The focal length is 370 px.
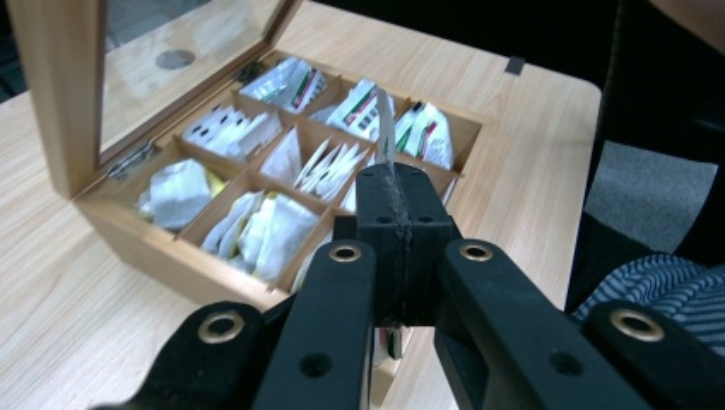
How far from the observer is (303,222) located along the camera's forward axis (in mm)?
249

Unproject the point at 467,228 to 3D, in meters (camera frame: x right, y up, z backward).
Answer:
(0.094, -0.020, -0.332)

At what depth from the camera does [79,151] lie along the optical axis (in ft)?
0.632

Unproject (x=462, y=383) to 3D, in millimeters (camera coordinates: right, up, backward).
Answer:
(20, -35, -73)

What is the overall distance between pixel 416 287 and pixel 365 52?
19.32 inches

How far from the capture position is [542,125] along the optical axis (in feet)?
1.423

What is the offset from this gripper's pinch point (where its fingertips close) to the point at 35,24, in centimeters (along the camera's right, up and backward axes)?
(-10.8, 5.3, -0.9)

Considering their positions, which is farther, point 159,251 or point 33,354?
point 33,354

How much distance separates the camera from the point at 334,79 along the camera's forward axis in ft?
1.143

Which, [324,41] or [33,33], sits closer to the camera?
[33,33]

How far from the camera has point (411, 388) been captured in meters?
0.246

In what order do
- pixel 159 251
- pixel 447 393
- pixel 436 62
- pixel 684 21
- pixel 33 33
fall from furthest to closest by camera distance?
pixel 436 62
pixel 684 21
pixel 447 393
pixel 159 251
pixel 33 33

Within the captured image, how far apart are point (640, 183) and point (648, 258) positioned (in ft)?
3.646

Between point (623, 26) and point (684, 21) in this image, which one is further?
point (623, 26)

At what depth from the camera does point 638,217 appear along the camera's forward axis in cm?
118.4

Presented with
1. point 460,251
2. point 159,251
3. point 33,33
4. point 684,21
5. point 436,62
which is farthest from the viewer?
point 436,62

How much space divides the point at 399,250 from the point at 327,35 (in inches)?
20.85

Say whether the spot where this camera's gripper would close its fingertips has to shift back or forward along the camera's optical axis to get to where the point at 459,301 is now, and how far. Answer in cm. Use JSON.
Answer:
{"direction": "back", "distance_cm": 3.6}

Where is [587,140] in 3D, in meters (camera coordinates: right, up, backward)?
(0.256, 0.074, -0.421)

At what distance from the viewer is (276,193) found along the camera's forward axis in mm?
257

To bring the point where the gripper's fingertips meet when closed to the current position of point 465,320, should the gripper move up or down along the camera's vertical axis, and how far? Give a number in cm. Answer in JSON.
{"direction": "down", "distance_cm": 2.6}

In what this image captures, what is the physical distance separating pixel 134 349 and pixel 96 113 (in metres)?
0.163

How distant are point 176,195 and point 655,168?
1.606 metres

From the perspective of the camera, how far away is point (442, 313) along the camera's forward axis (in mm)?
86

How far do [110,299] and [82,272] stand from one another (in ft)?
0.122

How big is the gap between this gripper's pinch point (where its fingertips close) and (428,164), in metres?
0.176

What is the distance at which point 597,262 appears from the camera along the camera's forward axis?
395mm
